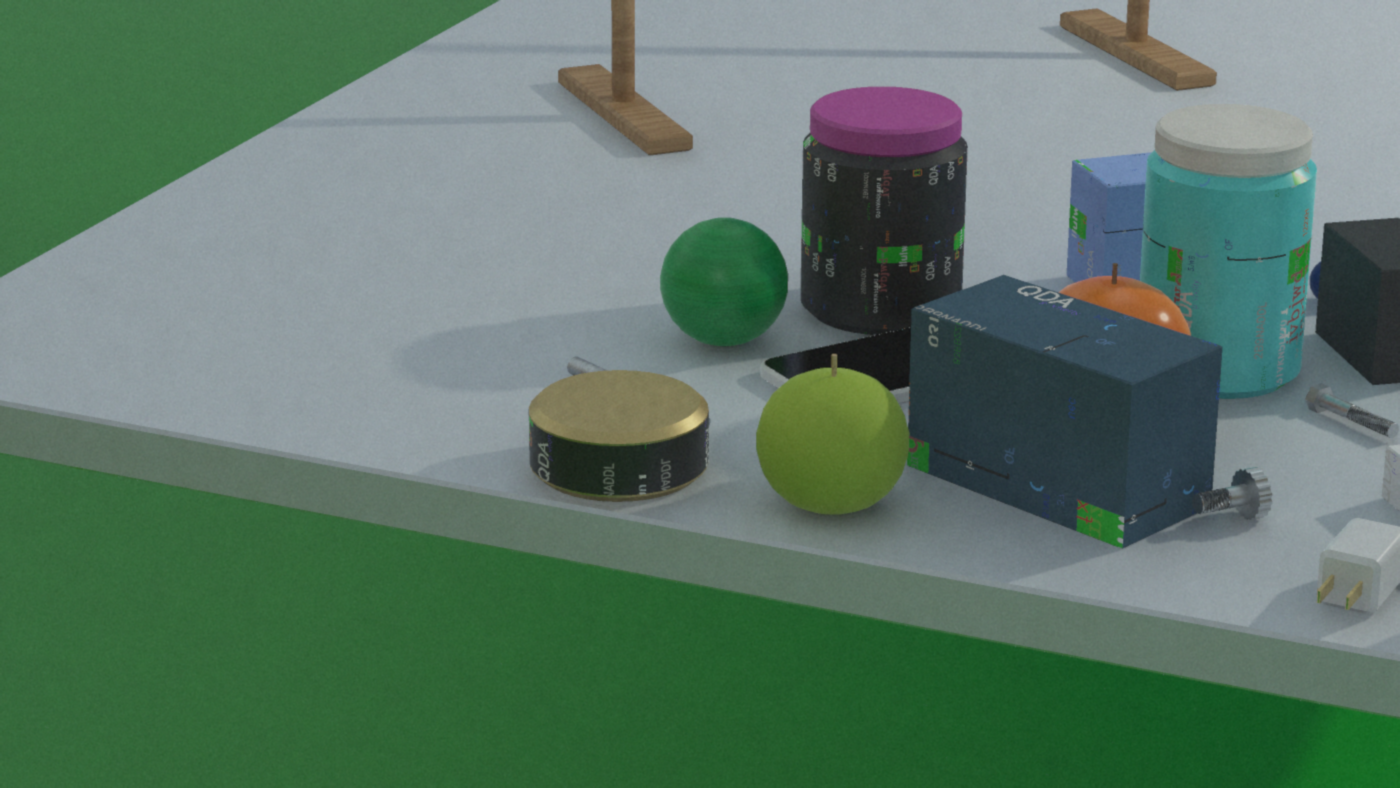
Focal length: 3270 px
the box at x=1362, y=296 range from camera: 1.66 m
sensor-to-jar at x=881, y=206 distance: 1.68 m
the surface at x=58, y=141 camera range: 3.98 m
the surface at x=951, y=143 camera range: 1.69 m
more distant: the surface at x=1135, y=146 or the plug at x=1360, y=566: the surface at x=1135, y=146
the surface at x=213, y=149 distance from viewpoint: 3.95 m
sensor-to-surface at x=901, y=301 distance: 1.70 m
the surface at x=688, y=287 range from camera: 1.67 m
